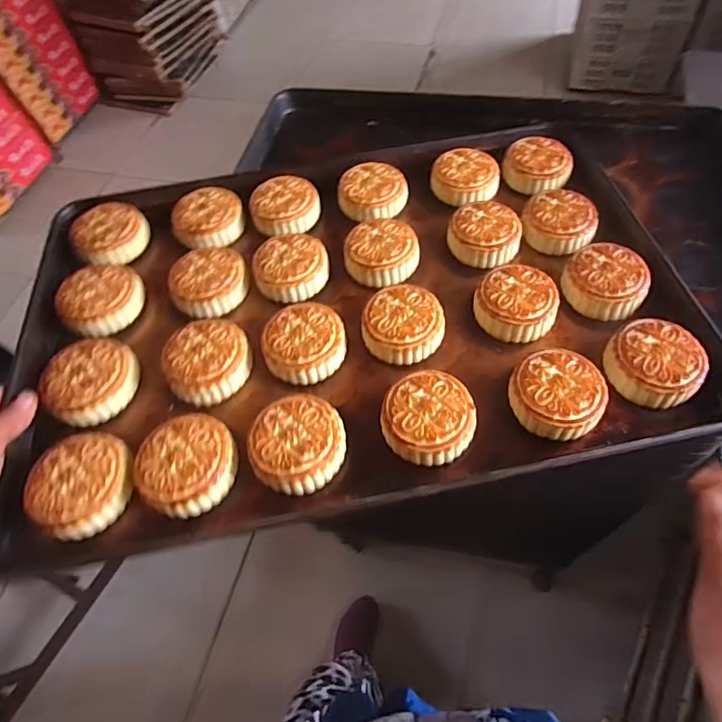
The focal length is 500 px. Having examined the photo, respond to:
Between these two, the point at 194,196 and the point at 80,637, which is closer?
the point at 194,196

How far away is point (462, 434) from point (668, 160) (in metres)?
0.46

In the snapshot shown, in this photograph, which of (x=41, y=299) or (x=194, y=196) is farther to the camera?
(x=194, y=196)

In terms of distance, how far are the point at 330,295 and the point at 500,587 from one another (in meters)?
1.05

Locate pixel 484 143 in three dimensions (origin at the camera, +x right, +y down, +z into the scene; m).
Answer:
(0.148, -0.259, 0.572)

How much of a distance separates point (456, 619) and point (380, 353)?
1074mm

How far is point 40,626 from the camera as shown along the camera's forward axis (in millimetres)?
1338

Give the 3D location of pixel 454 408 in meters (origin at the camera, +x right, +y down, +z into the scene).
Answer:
(0.074, 0.036, 0.391)

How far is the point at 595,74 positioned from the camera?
85.94 inches

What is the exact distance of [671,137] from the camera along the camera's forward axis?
59.4 centimetres

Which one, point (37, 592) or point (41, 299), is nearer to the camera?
point (41, 299)

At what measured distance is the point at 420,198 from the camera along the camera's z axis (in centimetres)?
56.0

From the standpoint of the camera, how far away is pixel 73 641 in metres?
1.25

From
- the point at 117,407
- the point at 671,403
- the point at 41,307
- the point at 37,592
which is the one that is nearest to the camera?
the point at 671,403

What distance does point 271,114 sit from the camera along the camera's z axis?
68.5 centimetres

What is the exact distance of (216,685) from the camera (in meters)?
1.29

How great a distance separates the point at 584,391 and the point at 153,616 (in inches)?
51.44

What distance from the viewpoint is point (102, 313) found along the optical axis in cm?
48.4

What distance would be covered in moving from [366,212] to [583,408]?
30.2cm

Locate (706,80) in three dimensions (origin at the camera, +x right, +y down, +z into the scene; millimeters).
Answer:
(811, -659, 1093)

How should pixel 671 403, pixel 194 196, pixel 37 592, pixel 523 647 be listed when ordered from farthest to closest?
pixel 37 592 → pixel 523 647 → pixel 194 196 → pixel 671 403

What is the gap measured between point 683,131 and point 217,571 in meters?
1.38

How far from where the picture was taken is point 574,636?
1159mm
